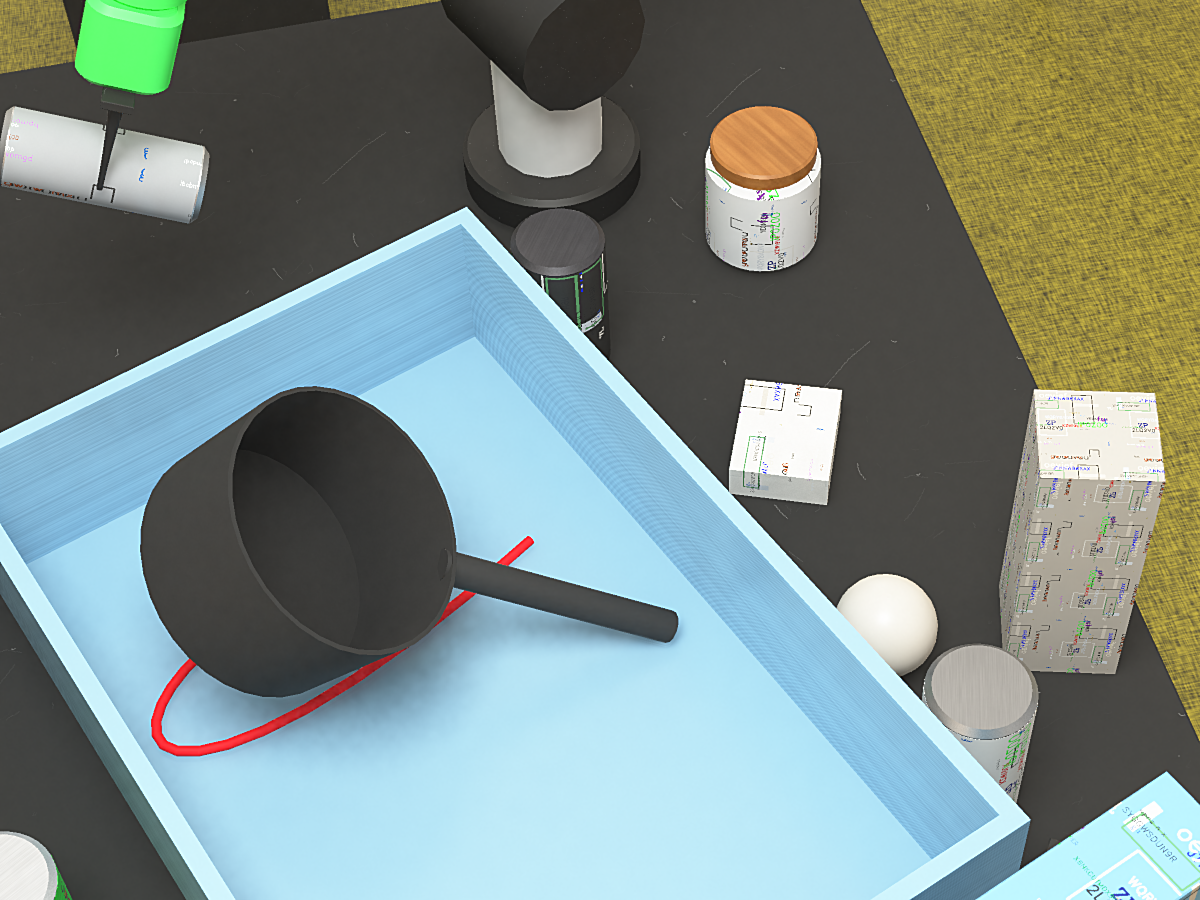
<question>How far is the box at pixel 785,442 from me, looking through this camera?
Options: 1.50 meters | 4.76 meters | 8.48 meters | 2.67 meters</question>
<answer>1.50 meters</answer>
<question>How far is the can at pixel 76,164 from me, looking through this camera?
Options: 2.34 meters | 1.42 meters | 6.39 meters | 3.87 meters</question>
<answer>1.42 meters</answer>
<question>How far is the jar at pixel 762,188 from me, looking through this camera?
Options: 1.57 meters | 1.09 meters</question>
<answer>1.57 meters</answer>
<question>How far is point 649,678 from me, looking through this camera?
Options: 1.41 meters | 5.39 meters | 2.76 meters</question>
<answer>1.41 meters</answer>
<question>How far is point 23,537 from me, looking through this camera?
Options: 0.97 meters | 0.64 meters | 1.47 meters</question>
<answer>1.47 meters</answer>
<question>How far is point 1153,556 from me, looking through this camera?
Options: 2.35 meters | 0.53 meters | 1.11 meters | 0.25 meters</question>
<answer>2.35 meters</answer>
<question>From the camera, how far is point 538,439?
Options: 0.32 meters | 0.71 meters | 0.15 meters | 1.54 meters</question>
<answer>1.54 meters</answer>
